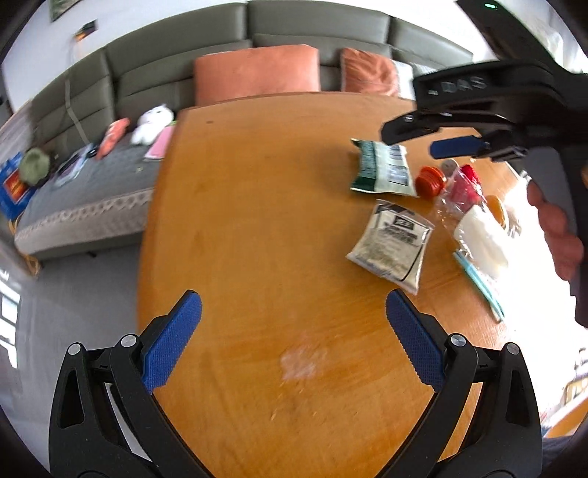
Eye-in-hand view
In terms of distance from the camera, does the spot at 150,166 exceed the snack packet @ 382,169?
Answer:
Yes.
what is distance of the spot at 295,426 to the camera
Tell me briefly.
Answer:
About 0.13 m.
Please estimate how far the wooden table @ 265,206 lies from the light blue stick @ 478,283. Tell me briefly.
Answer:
~0.27 m
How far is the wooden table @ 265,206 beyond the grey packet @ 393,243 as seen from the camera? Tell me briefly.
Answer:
0.03 m more distance.
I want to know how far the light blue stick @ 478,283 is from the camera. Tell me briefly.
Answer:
Roughly 0.20 m.
